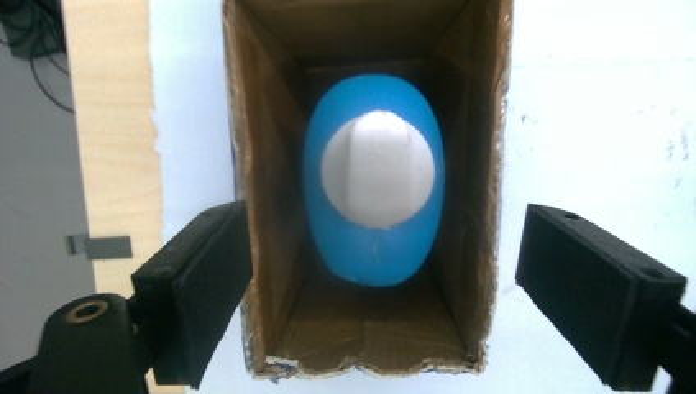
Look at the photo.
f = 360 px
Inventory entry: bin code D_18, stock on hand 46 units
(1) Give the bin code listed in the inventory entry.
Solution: D_18
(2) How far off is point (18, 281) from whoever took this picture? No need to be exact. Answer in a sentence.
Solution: Seen from the camera, point (18, 281) lies at a depth of 109 centimetres.
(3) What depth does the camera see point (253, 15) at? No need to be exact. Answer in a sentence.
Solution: The depth of point (253, 15) is 15 centimetres.
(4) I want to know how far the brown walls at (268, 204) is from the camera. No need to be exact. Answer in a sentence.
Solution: The brown walls at (268, 204) sits 16 centimetres from the camera.
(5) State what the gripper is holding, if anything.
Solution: The gripper isn't holding anything; its black jaws are spread apart.
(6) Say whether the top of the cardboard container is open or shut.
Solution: The top of the cardboard container is open.
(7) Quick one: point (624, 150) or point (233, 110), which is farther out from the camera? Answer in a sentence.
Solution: Comparing point (233, 110) with point (624, 150), the object at greater depth is point (624, 150).
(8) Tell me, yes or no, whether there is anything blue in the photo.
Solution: Yes, there is.
